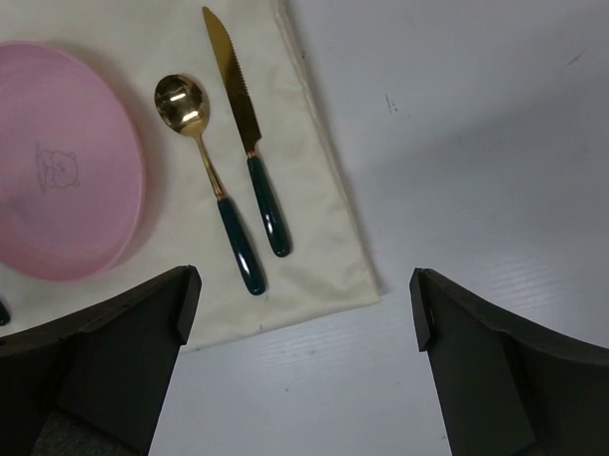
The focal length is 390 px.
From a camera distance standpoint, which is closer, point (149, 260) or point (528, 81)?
point (528, 81)

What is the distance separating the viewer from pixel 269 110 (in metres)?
0.297

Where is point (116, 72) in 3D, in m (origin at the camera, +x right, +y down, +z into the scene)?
(-0.152, -0.126, 0.319)

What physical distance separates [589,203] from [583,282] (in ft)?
0.194

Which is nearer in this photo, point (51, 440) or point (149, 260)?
point (51, 440)

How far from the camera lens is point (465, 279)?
11.64 inches

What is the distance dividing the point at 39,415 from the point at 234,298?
26.7 centimetres

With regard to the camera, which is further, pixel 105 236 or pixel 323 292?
pixel 105 236

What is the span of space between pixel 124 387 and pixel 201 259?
0.239m

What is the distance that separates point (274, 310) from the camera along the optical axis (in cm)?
33.1

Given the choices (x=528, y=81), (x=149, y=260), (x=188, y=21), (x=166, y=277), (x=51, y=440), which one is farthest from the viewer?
(x=149, y=260)

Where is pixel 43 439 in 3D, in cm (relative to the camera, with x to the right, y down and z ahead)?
(-4.8, 3.9, 7.3)

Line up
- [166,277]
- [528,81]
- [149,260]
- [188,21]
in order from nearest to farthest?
1. [166,277]
2. [528,81]
3. [188,21]
4. [149,260]

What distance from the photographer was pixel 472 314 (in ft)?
0.314

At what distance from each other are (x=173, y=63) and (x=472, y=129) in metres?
0.232

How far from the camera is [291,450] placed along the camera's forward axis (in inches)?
14.40

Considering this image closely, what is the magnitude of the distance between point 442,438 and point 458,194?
8.28 inches

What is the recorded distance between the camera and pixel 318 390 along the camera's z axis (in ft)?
1.133

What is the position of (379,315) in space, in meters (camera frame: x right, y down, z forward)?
(0.061, 0.072, 0.317)

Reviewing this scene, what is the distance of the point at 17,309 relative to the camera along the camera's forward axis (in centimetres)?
39.5

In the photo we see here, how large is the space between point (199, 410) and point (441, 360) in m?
0.327

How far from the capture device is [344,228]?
11.83 inches

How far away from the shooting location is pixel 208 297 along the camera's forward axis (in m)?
0.342
